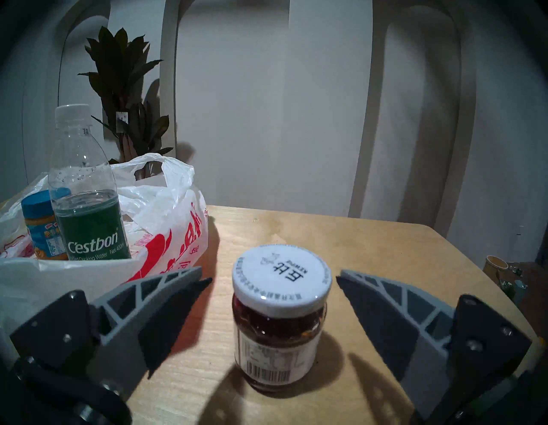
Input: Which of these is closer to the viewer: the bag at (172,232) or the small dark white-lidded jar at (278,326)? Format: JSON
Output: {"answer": "small dark white-lidded jar"}
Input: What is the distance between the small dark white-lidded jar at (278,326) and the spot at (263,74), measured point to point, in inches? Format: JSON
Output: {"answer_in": 61.6}
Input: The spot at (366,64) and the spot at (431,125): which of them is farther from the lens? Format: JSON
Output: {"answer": "spot at (431,125)"}
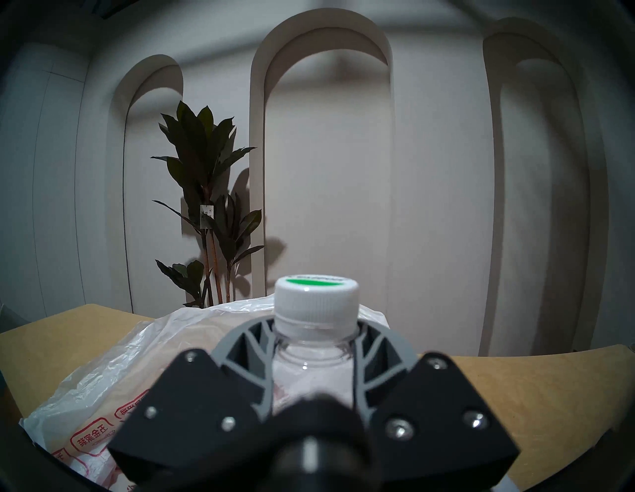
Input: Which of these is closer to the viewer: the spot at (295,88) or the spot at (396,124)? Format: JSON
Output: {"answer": "spot at (396,124)"}
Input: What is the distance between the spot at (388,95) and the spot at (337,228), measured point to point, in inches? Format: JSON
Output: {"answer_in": 33.3}
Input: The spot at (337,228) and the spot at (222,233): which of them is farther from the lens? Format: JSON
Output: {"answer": "spot at (337,228)"}
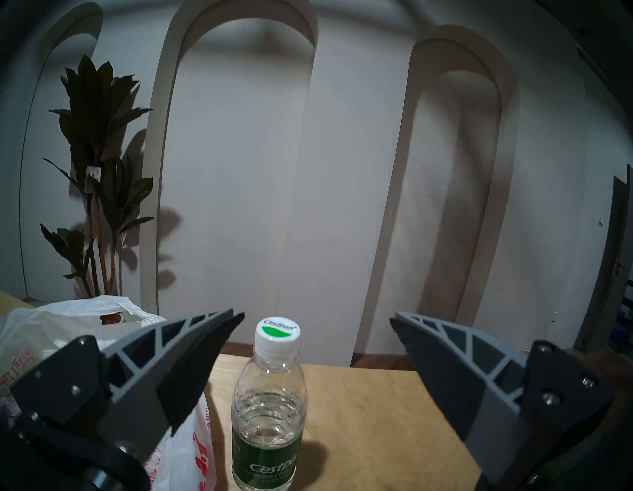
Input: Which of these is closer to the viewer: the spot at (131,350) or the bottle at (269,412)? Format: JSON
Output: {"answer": "spot at (131,350)"}
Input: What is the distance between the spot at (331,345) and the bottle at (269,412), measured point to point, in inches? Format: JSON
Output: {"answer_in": 54.3}
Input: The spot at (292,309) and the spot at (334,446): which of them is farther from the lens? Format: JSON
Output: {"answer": "spot at (292,309)"}
